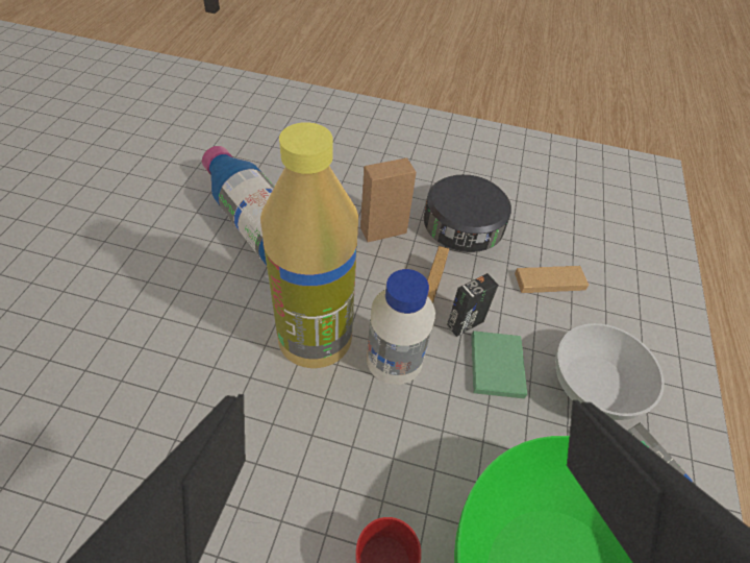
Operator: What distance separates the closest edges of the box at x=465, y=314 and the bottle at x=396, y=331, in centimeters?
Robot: 3.5
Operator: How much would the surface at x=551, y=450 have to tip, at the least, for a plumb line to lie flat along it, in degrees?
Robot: 10
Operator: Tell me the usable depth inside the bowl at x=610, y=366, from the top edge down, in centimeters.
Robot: 2.7
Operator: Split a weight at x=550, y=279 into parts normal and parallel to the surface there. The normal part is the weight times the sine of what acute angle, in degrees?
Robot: 89
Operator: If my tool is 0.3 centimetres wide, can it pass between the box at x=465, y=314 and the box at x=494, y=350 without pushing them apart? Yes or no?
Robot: Yes
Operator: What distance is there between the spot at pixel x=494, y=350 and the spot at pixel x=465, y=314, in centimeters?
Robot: 4.2
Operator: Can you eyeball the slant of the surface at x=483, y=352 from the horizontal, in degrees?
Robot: 0
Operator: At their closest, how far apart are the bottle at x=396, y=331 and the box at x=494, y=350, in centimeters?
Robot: 4.2
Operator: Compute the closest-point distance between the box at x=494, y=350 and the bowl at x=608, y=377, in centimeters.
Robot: 2.5
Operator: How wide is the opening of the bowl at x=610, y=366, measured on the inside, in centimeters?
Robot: 7.9
